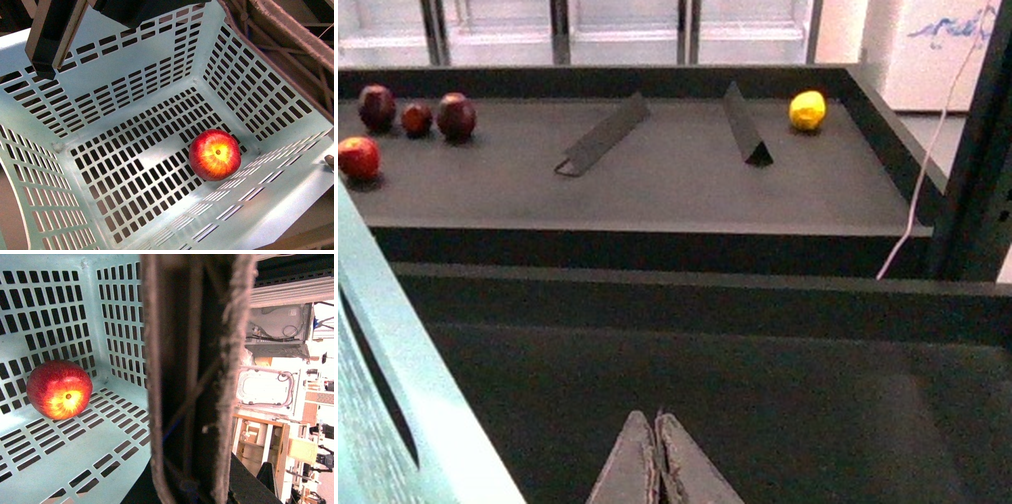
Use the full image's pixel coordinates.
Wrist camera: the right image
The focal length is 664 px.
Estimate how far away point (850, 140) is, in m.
1.200
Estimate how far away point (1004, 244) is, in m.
0.713
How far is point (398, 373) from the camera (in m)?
0.230
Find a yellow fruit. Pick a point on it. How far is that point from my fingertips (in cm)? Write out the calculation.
Where the fingertips would meet: pixel (649, 438), depth ≈ 10.0 cm
Yellow fruit: pixel (805, 108), depth ≈ 123.3 cm
Forward = object depth - fingertip depth = 123.3 - 10.0 = 113.3 cm
Right of the fingertips ≈ 38.1 cm
Down from the fingertips ≈ -36.3 cm
Total distance = sqrt(forward^2 + right^2 + down^2) = sqrt(113.3^2 + 38.1^2 + (-36.3)^2) = 124.9 cm
